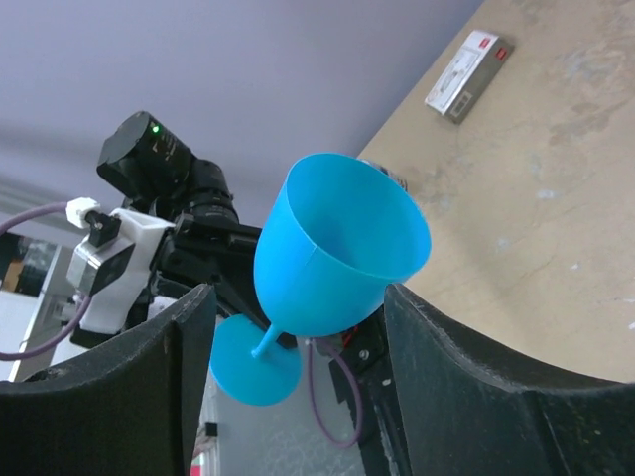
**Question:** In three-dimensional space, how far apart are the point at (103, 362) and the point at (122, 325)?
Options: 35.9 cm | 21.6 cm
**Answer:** 35.9 cm

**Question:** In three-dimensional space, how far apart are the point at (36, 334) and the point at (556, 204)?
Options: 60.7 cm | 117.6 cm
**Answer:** 117.6 cm

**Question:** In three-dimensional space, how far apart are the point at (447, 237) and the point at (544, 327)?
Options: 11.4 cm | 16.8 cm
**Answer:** 16.8 cm

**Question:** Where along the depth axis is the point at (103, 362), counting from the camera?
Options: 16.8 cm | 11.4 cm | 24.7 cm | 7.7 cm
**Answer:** 7.7 cm

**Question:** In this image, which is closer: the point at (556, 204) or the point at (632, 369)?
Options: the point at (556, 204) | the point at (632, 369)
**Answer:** the point at (632, 369)

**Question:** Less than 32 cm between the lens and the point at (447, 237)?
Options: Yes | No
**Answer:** No

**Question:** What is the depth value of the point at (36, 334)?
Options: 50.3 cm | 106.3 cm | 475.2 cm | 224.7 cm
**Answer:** 106.3 cm

